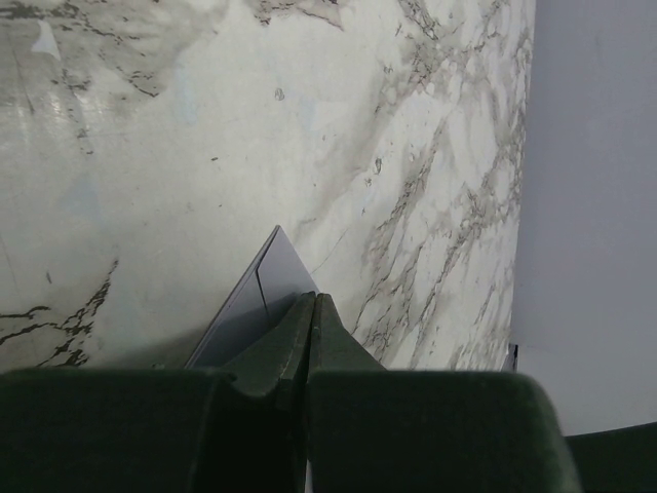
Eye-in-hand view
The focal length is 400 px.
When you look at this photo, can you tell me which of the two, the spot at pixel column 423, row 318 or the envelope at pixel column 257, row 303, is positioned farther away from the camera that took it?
My answer is the spot at pixel column 423, row 318.
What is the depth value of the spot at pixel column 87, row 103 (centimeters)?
Maybe 8 cm.
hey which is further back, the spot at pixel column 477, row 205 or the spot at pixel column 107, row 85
The spot at pixel column 477, row 205, I'd say.
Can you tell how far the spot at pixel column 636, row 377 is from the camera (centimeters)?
It's 64 cm away.
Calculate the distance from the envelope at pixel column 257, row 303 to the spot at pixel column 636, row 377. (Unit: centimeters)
The distance is about 75 cm.
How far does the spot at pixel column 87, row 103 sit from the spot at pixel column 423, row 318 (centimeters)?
It comes to 24 cm.
